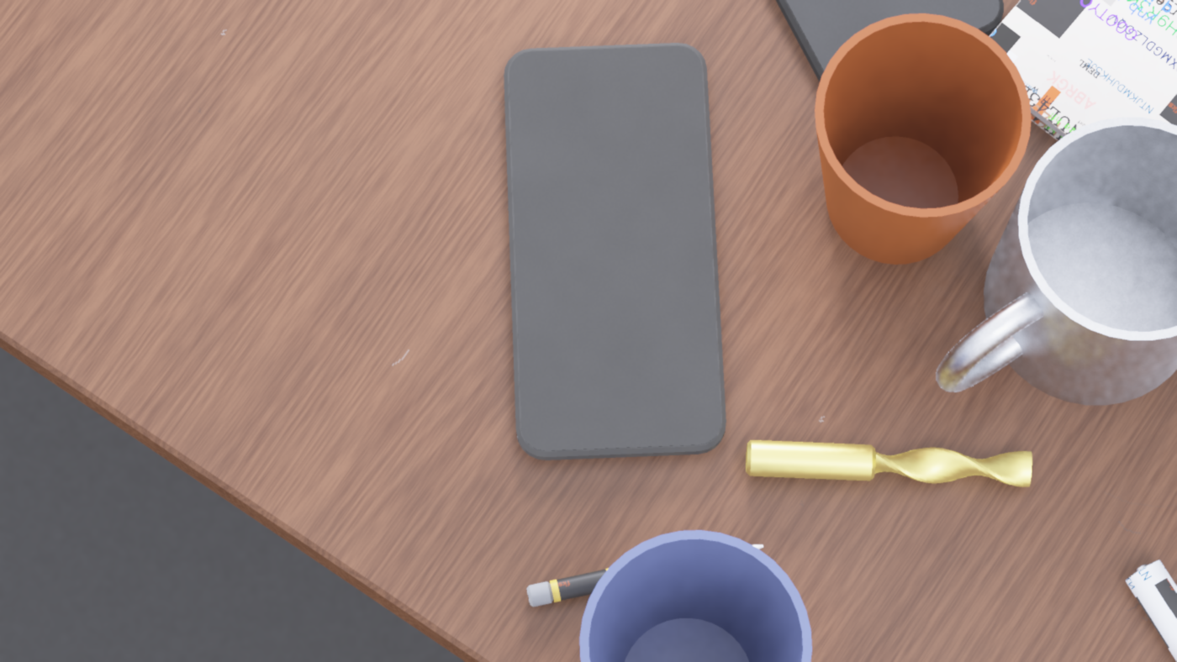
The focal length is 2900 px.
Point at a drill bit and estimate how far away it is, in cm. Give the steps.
Position in the image: (874, 462)
Opposite edges: (746, 457), (1030, 469)
Span in the image = √((1030 − 746)² + (469 − 457)²) = 284 px
Real span ≈ 10.2 cm
Distance = focal length × real span / span in the image = 2900 × 10.2 / 284 = 104.2 cm
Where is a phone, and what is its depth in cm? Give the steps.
Position in the image: (613, 252)
Opposite edges: (606, 45), (622, 456)
Span in the image = √((622 − 606)² + (456 − 45)²) = 411 px
Real span ≈ 15.8 cm
Distance = focal length × real span / span in the image = 2900 × 15.8 / 411 = 111.5 cm
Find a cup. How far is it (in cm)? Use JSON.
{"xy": [916, 133], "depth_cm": 107.3}
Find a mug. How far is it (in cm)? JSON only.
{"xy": [1091, 265], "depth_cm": 106.5}
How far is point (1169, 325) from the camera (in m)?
1.058
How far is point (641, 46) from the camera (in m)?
1.083
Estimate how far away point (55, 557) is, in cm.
184.6
